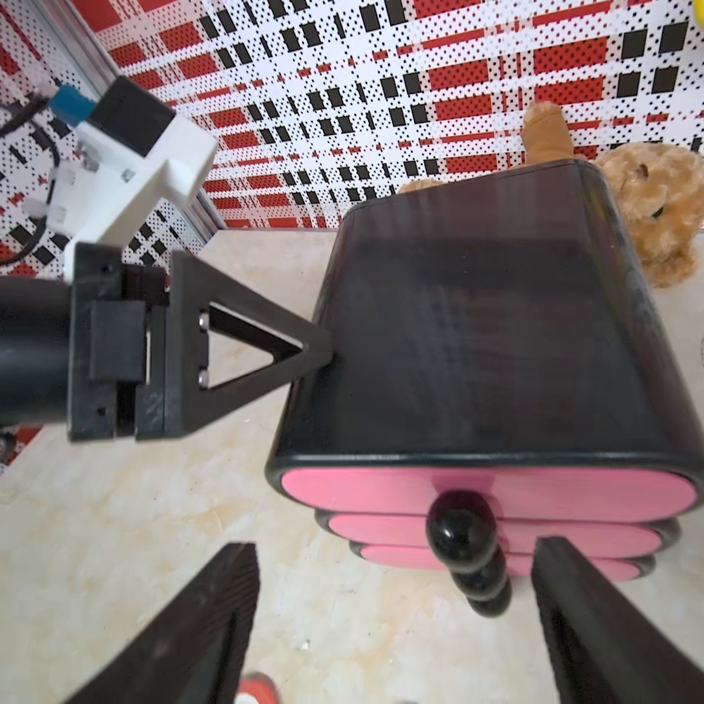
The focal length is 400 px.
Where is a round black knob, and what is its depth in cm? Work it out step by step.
Pixel: (459, 519)
Endpoints: (426, 531), (496, 531)
Size in pixels = 496 - 426 = 70 px
Physical size ≈ 2.9 cm
Depth = focal length * physical size / size in pixels = 400 * 2.9 / 70 = 16.6 cm
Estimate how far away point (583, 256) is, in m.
0.207
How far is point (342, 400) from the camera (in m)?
0.191
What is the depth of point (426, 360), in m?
0.193
